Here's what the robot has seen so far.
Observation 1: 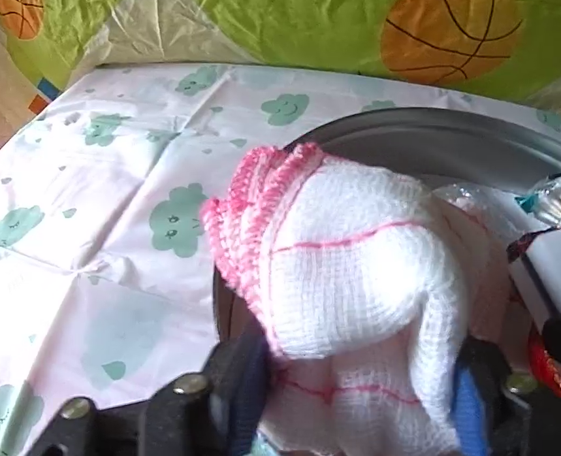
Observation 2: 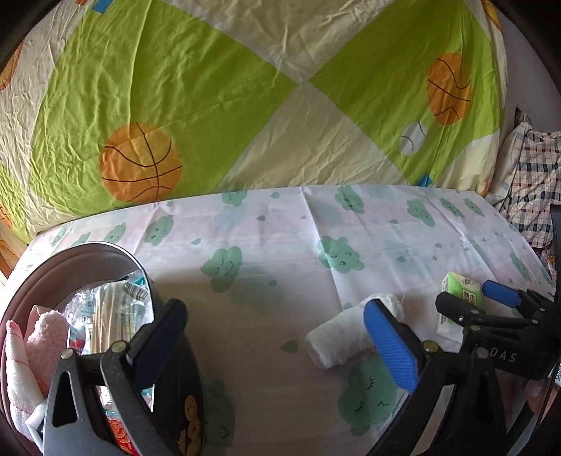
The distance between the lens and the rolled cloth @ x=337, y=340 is 12.9 cm.
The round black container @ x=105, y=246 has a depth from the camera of 16.1 cm.
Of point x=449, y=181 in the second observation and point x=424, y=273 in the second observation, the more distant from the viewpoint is point x=449, y=181 in the second observation.
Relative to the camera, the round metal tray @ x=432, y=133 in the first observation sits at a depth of 26.3 cm.
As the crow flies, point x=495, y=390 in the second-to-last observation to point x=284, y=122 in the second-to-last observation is 32.6 cm.
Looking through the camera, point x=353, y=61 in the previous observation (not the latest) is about 40.0 cm away.
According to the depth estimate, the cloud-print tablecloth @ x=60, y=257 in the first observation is 24.9 cm from the camera.
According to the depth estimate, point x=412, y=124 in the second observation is 27.6 cm from the camera.
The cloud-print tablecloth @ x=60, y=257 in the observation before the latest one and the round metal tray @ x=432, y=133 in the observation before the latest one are 27.8 cm apart.
